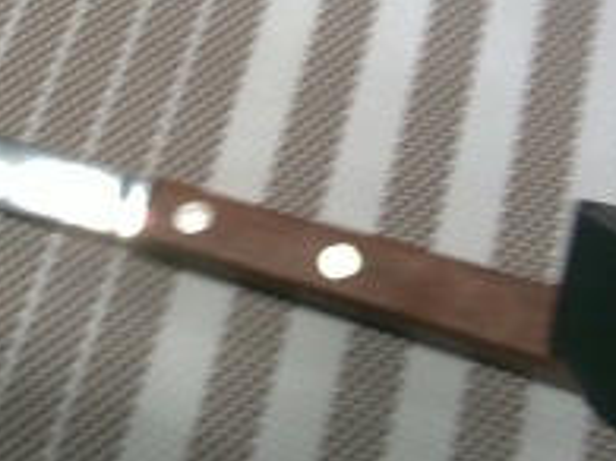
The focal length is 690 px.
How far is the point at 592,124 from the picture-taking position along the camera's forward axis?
0.503ft

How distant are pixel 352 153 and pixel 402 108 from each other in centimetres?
1.5

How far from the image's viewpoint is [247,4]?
0.476ft

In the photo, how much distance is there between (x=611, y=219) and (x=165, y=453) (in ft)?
0.263

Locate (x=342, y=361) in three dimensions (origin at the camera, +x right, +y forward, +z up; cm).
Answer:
(0.6, 13.3, -2.4)

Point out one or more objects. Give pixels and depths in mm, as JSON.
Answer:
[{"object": "placemat", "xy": [443, 29], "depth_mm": 152}, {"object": "knife", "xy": [127, 200], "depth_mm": 128}]

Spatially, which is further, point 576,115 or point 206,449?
point 576,115

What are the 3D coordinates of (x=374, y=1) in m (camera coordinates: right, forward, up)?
(0.014, 0.151, 0.049)

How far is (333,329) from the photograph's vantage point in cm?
13.4

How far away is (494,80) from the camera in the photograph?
0.497 ft

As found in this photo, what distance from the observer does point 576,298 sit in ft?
0.323

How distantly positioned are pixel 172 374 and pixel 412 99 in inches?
2.90

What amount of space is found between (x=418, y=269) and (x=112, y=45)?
75mm

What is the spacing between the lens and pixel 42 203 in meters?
0.126

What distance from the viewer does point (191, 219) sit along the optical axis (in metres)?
0.122

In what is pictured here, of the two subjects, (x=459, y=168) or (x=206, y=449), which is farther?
(x=459, y=168)

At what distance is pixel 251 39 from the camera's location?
0.471 feet
